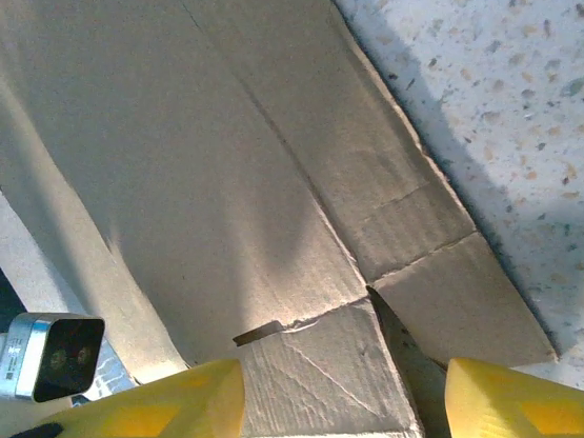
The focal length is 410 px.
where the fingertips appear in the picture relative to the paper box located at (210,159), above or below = below
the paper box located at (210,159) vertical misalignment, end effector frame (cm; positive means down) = -2.6
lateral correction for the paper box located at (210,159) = left
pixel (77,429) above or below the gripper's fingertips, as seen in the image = below
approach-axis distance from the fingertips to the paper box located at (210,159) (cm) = 8.3
